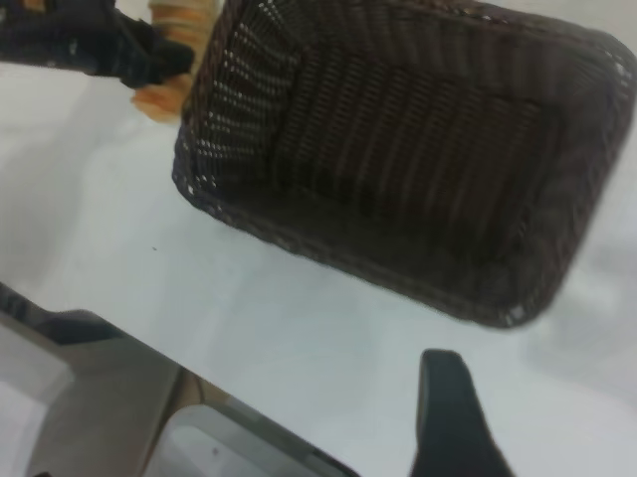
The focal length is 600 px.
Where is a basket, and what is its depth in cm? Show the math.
Pixel: (328, 253)
Edges: (206, 52), (599, 201)
Apparent size = sqrt((599 - 206)^2 + (201 - 52)^2) = 420 px
Actual size ≈ 29.3 cm
Distance from the camera = focal length * actual size / apparent size = 600 * 29.3 / 420 = 41.9 cm
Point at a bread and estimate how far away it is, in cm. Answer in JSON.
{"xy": [163, 99], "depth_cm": 55.6}
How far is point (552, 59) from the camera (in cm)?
39.2
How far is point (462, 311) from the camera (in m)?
0.388
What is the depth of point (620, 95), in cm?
35.8
